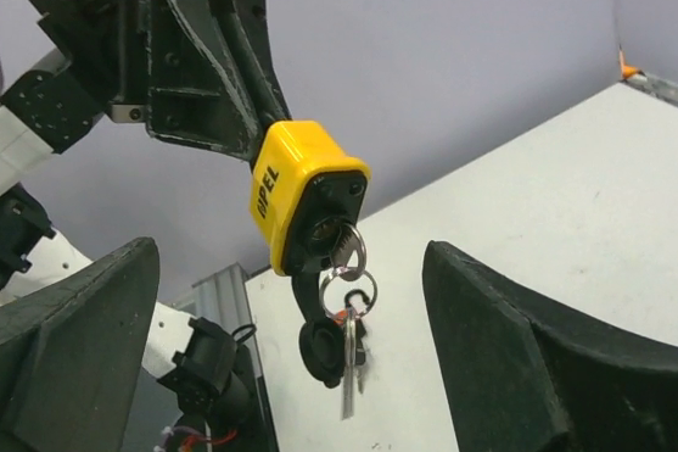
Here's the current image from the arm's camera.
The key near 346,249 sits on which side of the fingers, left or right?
right

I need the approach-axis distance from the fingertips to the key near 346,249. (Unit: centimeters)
1.9

